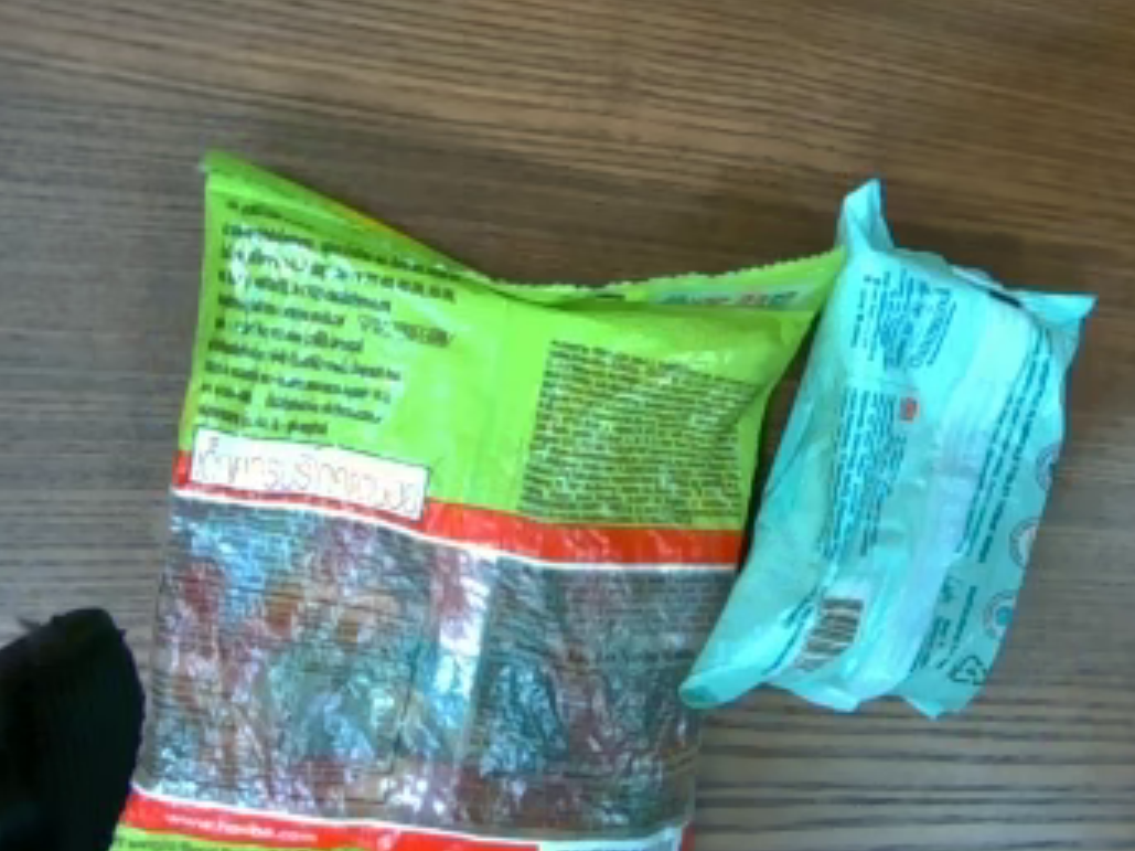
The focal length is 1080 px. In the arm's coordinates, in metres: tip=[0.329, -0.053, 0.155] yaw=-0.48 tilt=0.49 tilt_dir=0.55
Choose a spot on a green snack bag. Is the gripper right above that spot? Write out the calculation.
Green snack bag: at (464, 451)
Where the gripper would land: (500, 421)
Offset right in the picture: about -0.008 m
Offset up in the picture: about -0.006 m
Picture right, in the arm's axes = (cos(yaw), sin(yaw)) = (cos(-0.48), sin(-0.48)) = (0.887, -0.462)
Picture up, in the arm's axes = (-sin(yaw), cos(yaw)) = (0.462, 0.887)
Move = offset right * picture right + offset up * picture up = -0.008 * (0.887, -0.462) + (-0.006) * (0.462, 0.887) = (-0.010, -0.002) m
New position = tip + move = (0.329, -0.053) + (-0.010, -0.002) = (0.319, -0.055) m
Distance to move = sqrt((-0.010)^2 + (-0.002)^2) = 0.010 m
Lined up (within 0.02 m)? 0.010 < 0.02, so yes
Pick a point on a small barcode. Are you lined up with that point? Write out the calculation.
Small barcode: at (842, 614)
Where the gripper would land: (500, 421)
Offset right in the picture: about 0.077 m
Offset up in the picture: about -0.046 m
Picture right, in the arm's axes = (cos(yaw), sin(yaw)) = (cos(-0.48), sin(-0.48)) = (0.887, -0.462)
Picture up, in the arm's axes = (-sin(yaw), cos(yaw)) = (0.462, 0.887)
Move = offset right * picture right + offset up * picture up = 0.077 * (0.887, -0.462) + (-0.046) * (0.462, 0.887) = (0.047, -0.076) m
New position = tip + move = (0.329, -0.053) + (0.047, -0.076) = (0.376, -0.129) m
Distance to move = sqrt(0.047^2 + (-0.076)^2) = 0.089 m
Lined up (within 0.02 m)? 0.089 >= 0.02, so no
